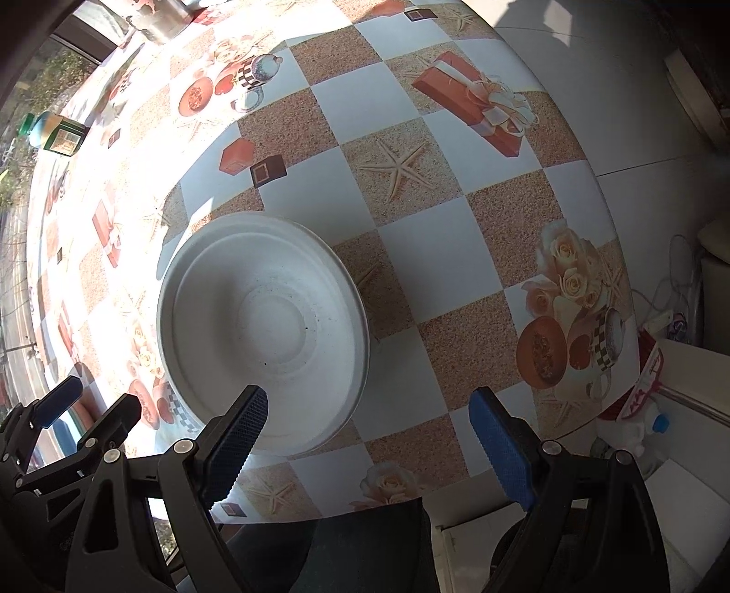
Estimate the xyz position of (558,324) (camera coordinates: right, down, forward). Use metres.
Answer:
(0.141, 0.009, 0.171)

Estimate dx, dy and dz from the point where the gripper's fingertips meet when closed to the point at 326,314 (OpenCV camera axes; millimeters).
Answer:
(-25, -35, 42)

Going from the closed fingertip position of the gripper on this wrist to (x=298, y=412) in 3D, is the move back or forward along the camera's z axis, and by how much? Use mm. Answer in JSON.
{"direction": "forward", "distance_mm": 33}

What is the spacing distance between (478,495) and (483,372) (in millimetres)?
916

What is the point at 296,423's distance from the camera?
158 millimetres

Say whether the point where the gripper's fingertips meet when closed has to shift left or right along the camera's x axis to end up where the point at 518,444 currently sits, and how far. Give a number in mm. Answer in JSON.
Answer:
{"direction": "right", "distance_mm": 45}

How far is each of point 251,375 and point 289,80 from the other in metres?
0.234

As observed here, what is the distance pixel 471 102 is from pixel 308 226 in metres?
0.158

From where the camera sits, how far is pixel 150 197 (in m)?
0.181

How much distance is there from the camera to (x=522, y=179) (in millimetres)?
163

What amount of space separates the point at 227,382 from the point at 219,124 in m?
0.206

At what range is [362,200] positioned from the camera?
17.2 cm

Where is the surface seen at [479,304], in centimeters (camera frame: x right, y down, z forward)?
(7.4, -0.5, 17.4)

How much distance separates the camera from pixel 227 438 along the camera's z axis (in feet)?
0.246

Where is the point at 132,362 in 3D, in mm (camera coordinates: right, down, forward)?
(-221, 48, 196)

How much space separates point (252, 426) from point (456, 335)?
0.438 feet

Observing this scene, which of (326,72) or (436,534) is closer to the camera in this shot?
(326,72)

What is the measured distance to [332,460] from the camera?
7.49 inches

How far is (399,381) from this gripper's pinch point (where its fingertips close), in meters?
0.057

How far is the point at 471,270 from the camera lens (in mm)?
172

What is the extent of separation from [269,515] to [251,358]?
159 millimetres

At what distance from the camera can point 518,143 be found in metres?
0.160

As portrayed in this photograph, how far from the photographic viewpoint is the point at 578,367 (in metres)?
0.172

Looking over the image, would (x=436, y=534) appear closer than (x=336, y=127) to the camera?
No

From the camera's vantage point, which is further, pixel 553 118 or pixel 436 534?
pixel 436 534
